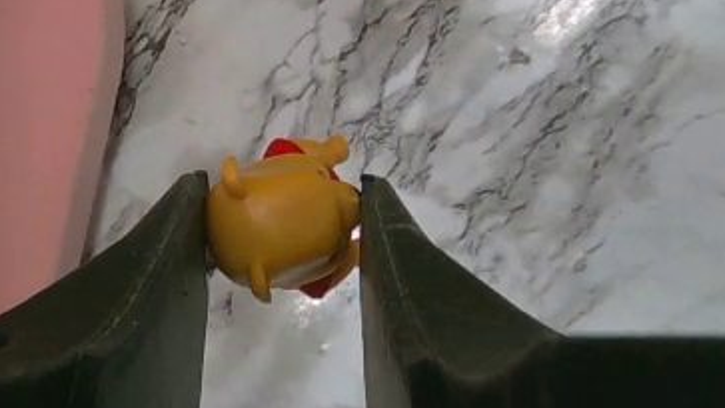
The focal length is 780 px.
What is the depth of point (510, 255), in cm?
25.7
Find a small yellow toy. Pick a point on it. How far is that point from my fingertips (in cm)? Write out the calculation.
Where the fingertips would meet: pixel (287, 196), depth ≈ 14.9 cm
Small yellow toy: pixel (282, 213), depth ≈ 13.0 cm
Forward = object depth - fingertip depth = 13.0 - 14.9 = -1.9 cm
Right of the fingertips ≈ 0.0 cm
Down from the fingertips ≈ 0.0 cm
Total distance = √(forward² + right² + down²) = √((-1.9)² + 0.0² + 0.0²) = 1.9 cm
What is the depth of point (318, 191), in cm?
13.5
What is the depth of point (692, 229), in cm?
24.4
